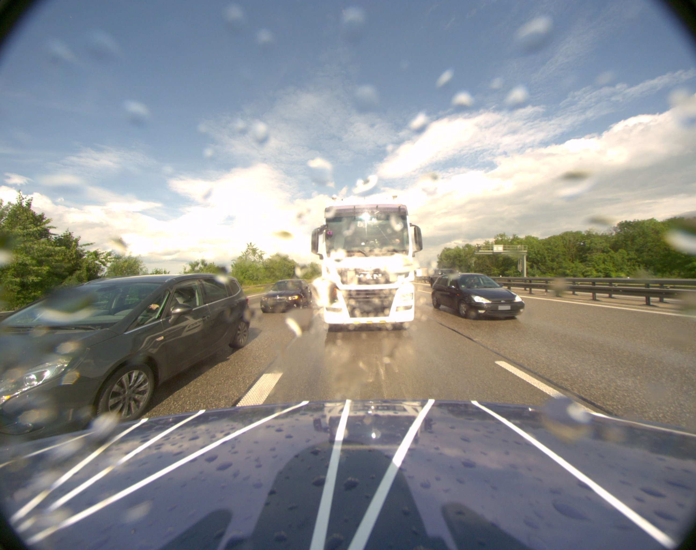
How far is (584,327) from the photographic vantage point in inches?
262

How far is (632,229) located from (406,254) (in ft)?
347

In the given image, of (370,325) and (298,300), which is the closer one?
(370,325)

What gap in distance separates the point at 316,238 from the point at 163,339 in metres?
4.09

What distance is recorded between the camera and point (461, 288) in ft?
32.3

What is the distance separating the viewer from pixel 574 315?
8499 millimetres

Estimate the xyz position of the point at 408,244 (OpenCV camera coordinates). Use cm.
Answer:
(156, -87, 646)

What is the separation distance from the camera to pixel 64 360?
2.26 meters

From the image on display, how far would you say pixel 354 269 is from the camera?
6.82 meters

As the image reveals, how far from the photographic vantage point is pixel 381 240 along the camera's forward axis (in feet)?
27.6

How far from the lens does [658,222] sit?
7351 centimetres

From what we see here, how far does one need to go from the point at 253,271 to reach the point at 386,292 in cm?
3494

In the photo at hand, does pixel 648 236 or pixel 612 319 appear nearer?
pixel 612 319

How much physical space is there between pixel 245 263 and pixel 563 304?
37.4 meters

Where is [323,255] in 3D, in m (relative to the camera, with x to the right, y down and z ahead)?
(-0.65, -0.57, 6.24)

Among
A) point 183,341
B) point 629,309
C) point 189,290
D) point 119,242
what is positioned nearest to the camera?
point 183,341

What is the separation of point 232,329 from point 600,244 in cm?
10500

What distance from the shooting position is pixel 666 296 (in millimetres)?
8478

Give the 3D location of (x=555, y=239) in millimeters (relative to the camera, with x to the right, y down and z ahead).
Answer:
(66746, -12307, 79212)

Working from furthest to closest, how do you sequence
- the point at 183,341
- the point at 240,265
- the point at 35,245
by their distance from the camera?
the point at 240,265 > the point at 35,245 > the point at 183,341

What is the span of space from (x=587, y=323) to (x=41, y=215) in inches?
1014

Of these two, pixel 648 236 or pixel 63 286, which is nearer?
pixel 63 286

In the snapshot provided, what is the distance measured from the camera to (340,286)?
6327 mm
